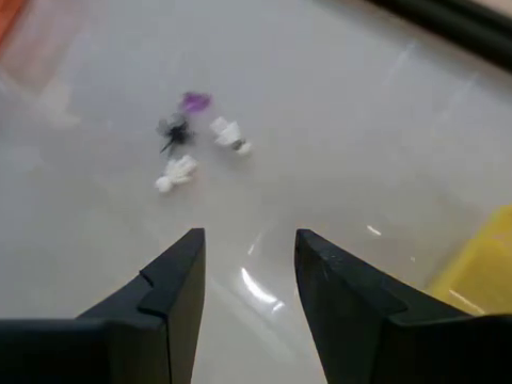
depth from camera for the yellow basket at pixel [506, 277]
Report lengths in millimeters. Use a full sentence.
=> The camera's distance to the yellow basket comes out to 204 millimeters.
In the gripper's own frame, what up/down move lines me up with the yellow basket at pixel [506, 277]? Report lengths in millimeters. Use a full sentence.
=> The TCP, moving up or down in the tool frame to center on the yellow basket at pixel [506, 277], needs to go 64 millimeters down.
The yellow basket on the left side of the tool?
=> no
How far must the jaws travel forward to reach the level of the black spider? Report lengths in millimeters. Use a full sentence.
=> To be level with the black spider, the gripper must still advance 182 millimeters.
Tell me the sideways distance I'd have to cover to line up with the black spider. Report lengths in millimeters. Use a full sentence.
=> I need to move sideways to line up with the black spider, and the move is 52 millimeters left.
